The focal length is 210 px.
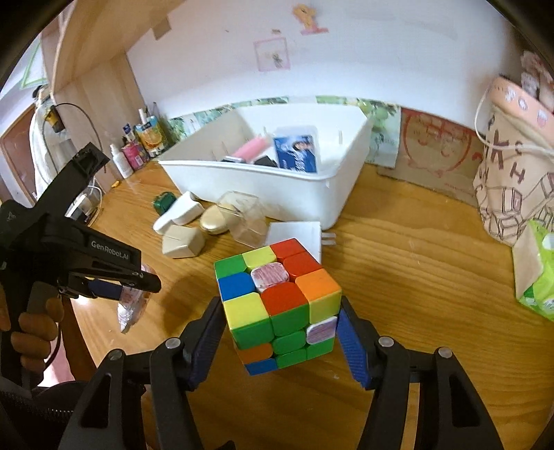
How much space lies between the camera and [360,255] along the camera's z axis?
0.725ft

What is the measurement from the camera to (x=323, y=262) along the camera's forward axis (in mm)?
225

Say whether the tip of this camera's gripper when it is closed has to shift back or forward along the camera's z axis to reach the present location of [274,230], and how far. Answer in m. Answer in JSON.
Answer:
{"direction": "forward", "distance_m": 0.095}

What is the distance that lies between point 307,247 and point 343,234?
6.5cm

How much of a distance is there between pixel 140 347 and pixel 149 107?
75.3cm

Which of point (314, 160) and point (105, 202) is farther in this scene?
point (105, 202)

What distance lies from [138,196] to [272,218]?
0.380m

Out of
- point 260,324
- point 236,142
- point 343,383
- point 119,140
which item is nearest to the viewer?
point 260,324

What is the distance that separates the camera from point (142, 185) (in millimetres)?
473

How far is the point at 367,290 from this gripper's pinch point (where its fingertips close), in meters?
0.107

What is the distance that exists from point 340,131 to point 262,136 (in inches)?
7.36

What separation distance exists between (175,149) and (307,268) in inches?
14.17

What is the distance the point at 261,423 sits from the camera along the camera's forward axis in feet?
0.433

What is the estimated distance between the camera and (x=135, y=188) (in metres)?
0.475

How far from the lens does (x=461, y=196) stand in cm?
24.3

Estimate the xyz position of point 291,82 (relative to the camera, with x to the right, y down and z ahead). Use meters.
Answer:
(0.020, -0.310, 0.323)

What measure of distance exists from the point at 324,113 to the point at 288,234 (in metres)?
0.276

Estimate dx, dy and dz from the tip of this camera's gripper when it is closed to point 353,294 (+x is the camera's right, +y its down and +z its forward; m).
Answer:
(0.069, 0.012, 0.066)

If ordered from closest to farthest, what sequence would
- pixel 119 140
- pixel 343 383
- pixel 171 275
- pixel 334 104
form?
pixel 343 383
pixel 171 275
pixel 334 104
pixel 119 140

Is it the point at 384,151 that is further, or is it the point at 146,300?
the point at 384,151

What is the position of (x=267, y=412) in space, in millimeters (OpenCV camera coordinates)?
(-11, 141, 139)

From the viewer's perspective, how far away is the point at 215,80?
14.92 inches

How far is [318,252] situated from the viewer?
0.647ft

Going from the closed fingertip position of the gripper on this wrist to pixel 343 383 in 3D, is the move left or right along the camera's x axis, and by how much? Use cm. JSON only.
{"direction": "right", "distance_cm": 5.1}

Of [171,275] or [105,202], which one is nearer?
[171,275]

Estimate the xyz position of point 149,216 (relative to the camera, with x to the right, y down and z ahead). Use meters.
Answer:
(-0.253, -0.054, 0.356)

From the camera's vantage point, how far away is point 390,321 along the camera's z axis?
170mm
